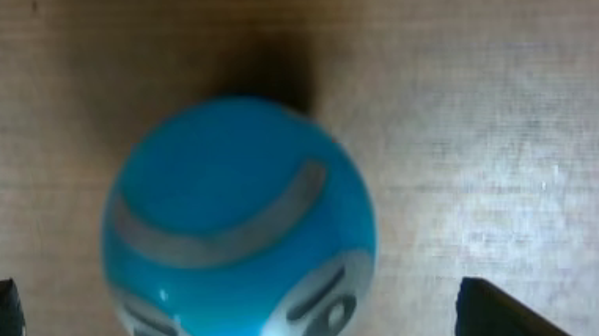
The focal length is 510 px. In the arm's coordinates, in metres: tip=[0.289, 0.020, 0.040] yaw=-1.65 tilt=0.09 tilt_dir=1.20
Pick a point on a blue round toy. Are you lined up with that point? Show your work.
Blue round toy: pixel (239, 220)
Where the gripper would land: (225, 309)
Gap right in the picture ≈ 0.002 m
Gap up in the picture ≈ 0.019 m
Picture right, in the arm's axes = (cos(yaw), sin(yaw)) = (cos(-1.65), sin(-1.65)) = (-0.079, -0.997)
Picture up, in the arm's axes = (-sin(yaw), cos(yaw)) = (0.997, -0.079)
Move = gap right × picture right + gap up × picture up = 0.002 × (-0.079, -0.997) + 0.019 × (0.997, -0.079) = (0.019, -0.003) m
New position = tip + move = (0.289, 0.020) + (0.019, -0.003) = (0.308, 0.017) m
Distance to move = √(0.019² + (-0.003)²) = 0.019 m
Lined up (within 0.02 m)? 0.019 < 0.02, so yes
